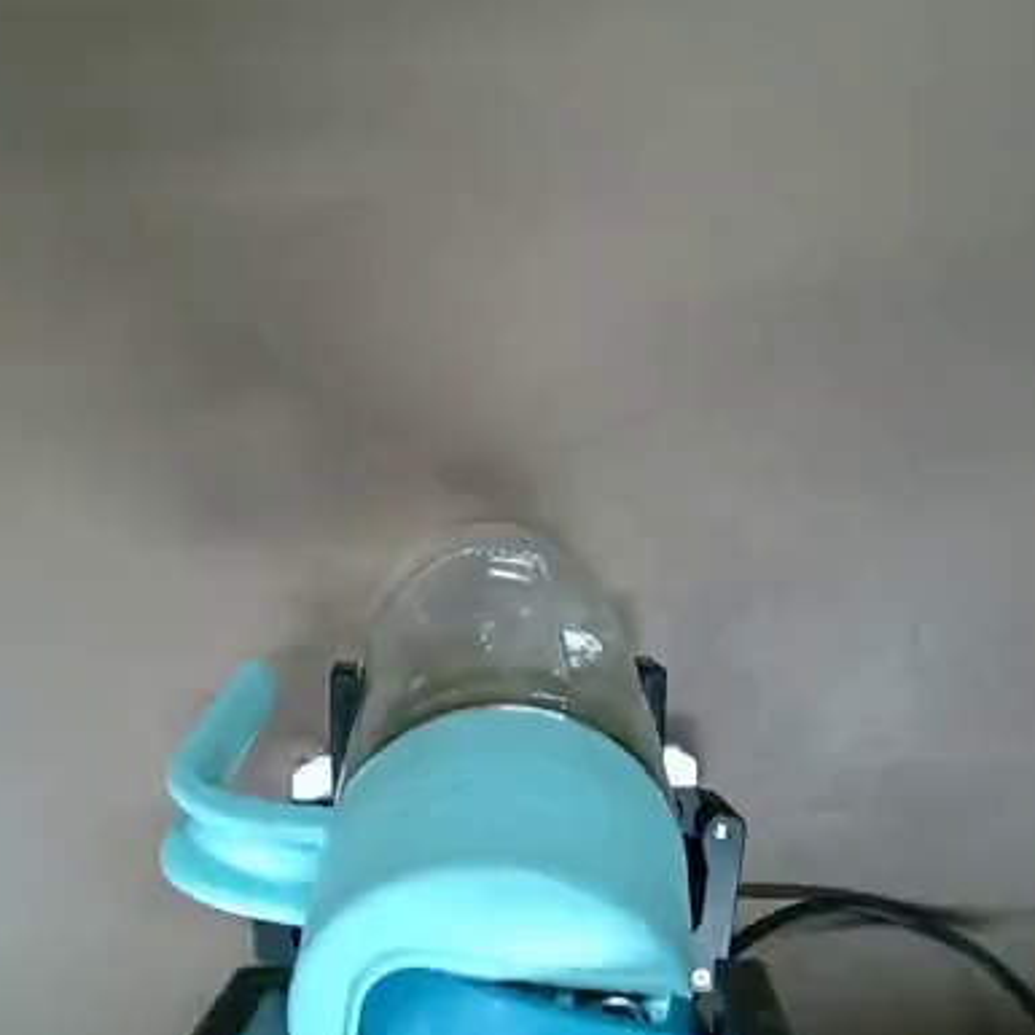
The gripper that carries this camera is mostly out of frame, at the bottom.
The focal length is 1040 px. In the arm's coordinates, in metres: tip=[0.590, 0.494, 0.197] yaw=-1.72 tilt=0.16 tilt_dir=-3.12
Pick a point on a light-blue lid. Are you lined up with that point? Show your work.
Light-blue lid: pixel (490, 896)
Where the gripper would land: (505, 992)
Gap right in the picture ≈ -0.001 m
Gap up in the picture ≈ 0.024 m
Picture right, in the arm's axes = (cos(yaw), sin(yaw)) = (cos(-1.72), sin(-1.72)) = (-0.149, -0.989)
Picture up, in the arm's axes = (-sin(yaw), cos(yaw)) = (0.989, -0.149)
Move = gap right × picture right + gap up × picture up = -0.001 × (-0.149, -0.989) + 0.024 × (0.989, -0.149) = (0.024, -0.003) m
New position = tip + move = (0.590, 0.494) + (0.024, -0.003) = (0.614, 0.491) m
Distance to move = √(0.024² + (-0.003)²) = 0.024 m
Lined up (within 0.02 m)? 0.024 ≥ 0.02, so no
